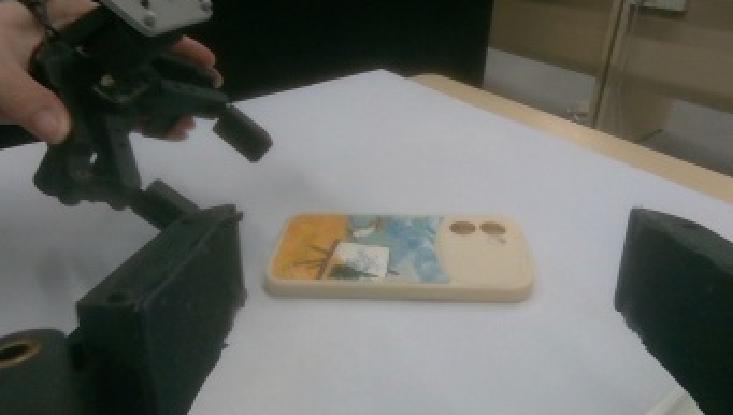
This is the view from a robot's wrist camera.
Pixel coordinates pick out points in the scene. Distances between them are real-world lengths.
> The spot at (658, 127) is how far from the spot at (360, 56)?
1.414 m
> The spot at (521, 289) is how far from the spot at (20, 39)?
0.312 m
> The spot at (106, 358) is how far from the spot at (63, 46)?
0.245 m
